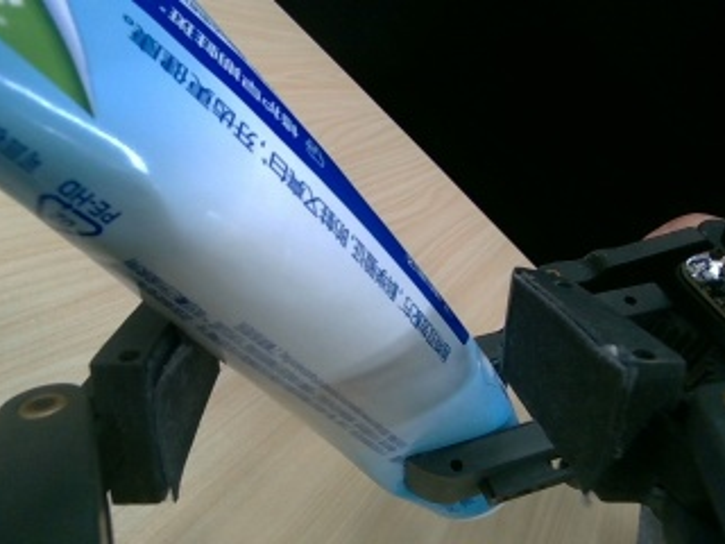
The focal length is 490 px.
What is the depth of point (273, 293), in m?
0.072
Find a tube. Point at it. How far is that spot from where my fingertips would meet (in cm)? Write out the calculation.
Where the fingertips would meet: at (357, 305), depth: about 11.4 cm
Tube: at (96, 100), depth: about 5.5 cm
Ahead = object depth - fingertip depth = 5.5 - 11.4 = -5.9 cm
Right of the fingertips: about -3.4 cm
Down from the fingertips: about -2.7 cm
Straight-line distance = sqrt(ahead^2 + right^2 + down^2) = sqrt((-5.9)^2 + (-3.4)^2 + (-2.7)^2) = 7.3 cm
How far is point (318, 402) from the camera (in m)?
0.101
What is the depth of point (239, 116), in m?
0.064
